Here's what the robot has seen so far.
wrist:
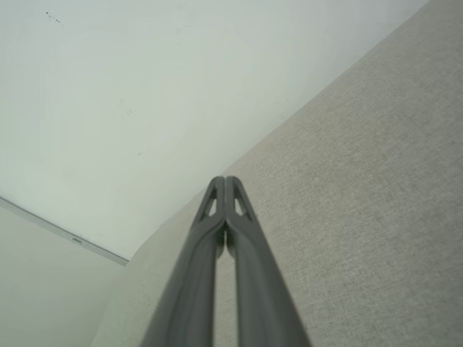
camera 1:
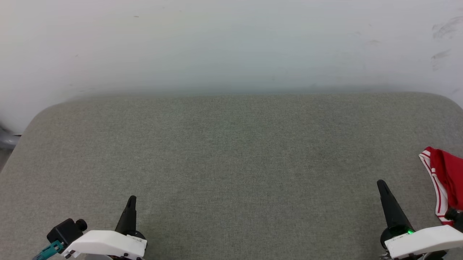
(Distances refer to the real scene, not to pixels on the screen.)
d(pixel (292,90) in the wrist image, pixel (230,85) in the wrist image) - 0.150 m
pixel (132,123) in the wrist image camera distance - 0.681 m
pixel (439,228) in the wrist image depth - 0.169 m
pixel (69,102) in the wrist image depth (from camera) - 0.655 m
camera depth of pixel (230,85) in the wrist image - 0.594 m
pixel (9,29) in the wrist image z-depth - 0.548 m
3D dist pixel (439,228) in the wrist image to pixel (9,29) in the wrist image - 0.870 m
